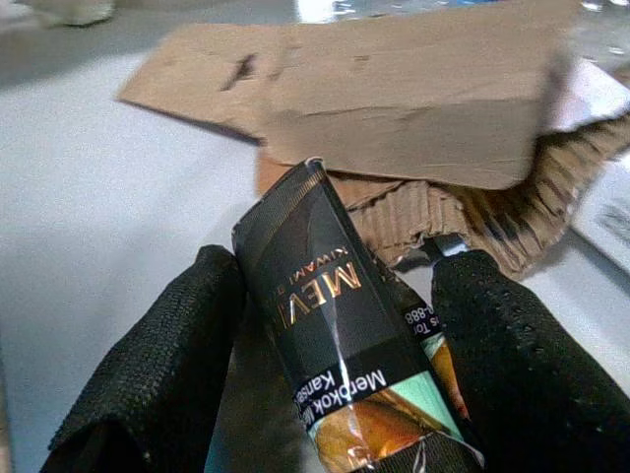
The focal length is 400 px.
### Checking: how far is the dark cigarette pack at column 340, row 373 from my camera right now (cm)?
Its depth is about 7.4 centimetres.

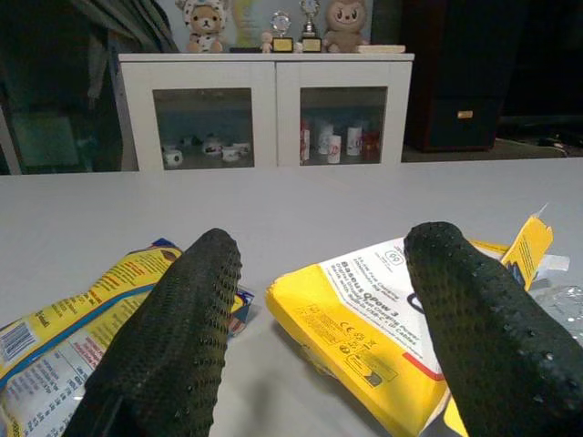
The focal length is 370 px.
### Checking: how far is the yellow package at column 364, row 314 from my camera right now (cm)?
Its depth is about 21.8 centimetres.

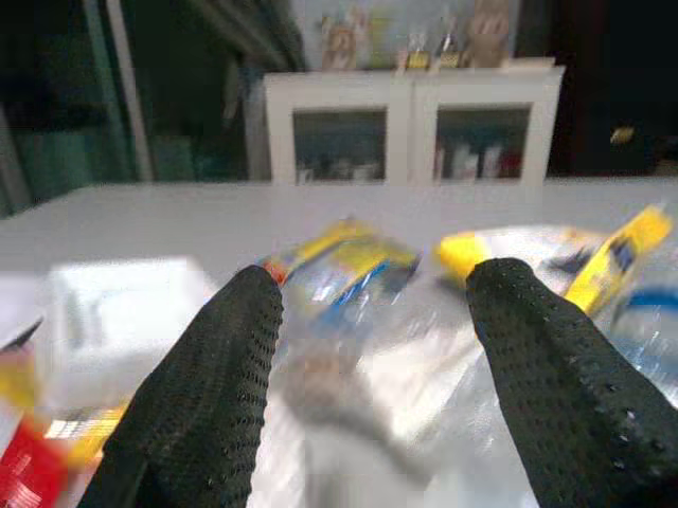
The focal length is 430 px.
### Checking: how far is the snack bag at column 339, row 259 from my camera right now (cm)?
Its depth is about 32.2 centimetres.

